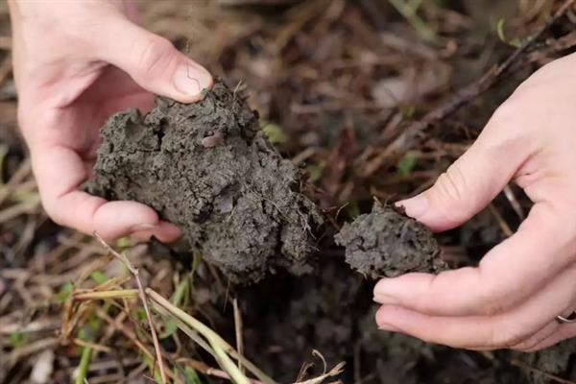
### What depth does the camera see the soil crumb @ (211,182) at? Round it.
Close to 41 cm.

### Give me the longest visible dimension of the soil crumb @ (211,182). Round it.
It measures roughly 10 cm.

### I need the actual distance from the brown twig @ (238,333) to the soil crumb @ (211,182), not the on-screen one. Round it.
I get 8 cm.

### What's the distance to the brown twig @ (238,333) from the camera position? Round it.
Somewhere near 45 cm.

